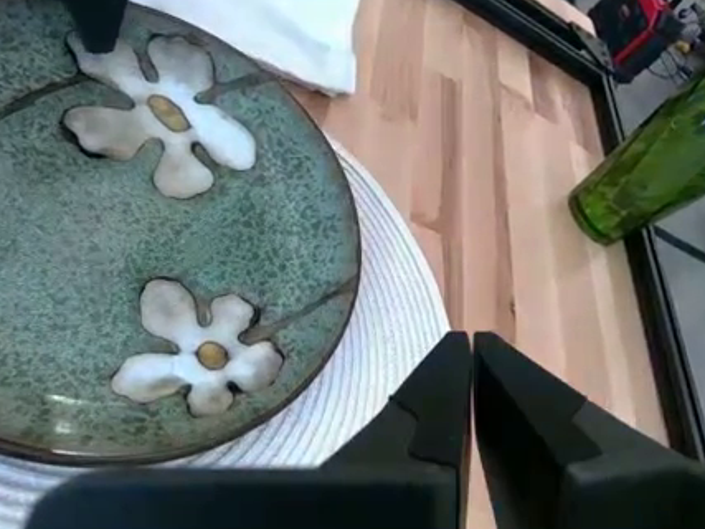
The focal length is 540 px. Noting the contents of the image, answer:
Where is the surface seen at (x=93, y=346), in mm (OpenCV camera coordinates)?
(-102, 33, 226)

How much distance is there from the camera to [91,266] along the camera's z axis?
24.0 cm

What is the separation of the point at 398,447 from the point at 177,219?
0.229m

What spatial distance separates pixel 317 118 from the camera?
372 mm

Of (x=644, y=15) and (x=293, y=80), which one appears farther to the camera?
(x=644, y=15)

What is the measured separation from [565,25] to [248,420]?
605 mm

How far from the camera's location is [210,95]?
0.973 ft

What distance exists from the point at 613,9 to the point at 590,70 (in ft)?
8.471

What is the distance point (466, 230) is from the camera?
1.260 feet

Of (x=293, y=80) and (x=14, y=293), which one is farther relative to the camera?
(x=293, y=80)

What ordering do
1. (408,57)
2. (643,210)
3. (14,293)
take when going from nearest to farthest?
1. (14,293)
2. (643,210)
3. (408,57)

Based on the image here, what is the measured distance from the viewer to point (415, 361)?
305 mm

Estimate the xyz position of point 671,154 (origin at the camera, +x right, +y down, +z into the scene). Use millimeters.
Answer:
(242, -84, 381)

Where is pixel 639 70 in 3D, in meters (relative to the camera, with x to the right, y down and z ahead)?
(1.491, -1.011, 2.621)

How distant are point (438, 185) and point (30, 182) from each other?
0.250 meters

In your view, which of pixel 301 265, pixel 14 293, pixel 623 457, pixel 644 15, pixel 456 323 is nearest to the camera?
pixel 623 457

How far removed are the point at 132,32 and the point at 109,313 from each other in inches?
5.46

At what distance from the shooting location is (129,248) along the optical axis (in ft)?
0.826

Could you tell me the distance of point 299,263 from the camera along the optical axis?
0.935ft

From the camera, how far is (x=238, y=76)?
0.988 feet

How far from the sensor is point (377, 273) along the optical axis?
1.064 feet

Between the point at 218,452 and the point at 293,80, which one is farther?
the point at 293,80

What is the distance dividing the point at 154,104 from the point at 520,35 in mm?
447
